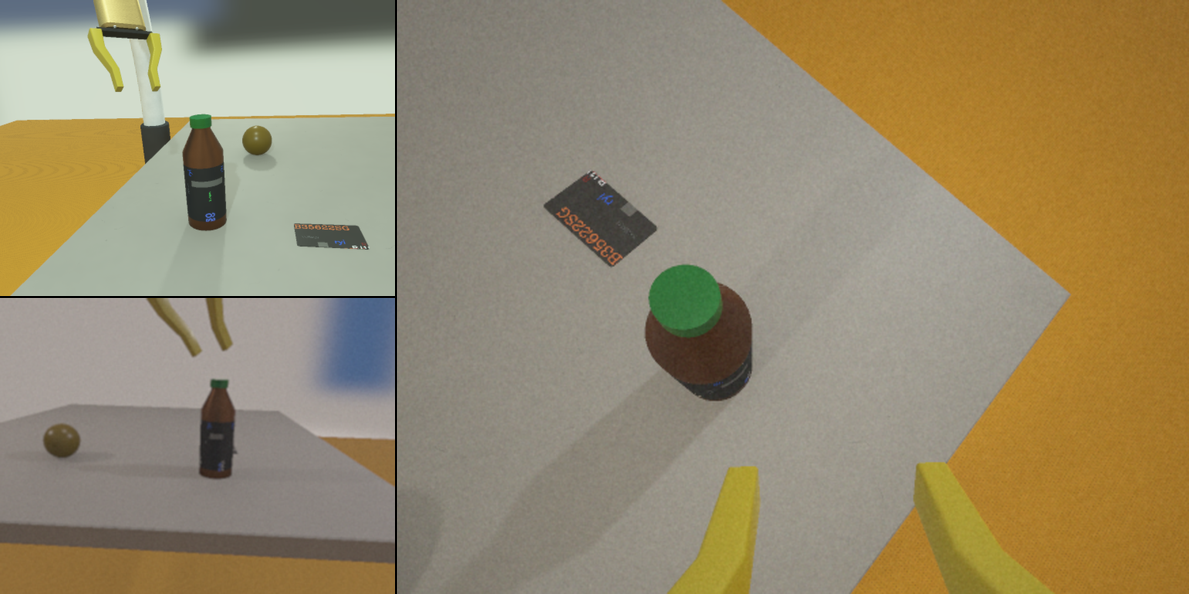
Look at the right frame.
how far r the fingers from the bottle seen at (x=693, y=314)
The fingertips are 9.1 cm from the bottle seen at (x=693, y=314).
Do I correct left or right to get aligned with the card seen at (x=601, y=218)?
I'm going with left.
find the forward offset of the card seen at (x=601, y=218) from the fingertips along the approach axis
26.2 cm ahead.
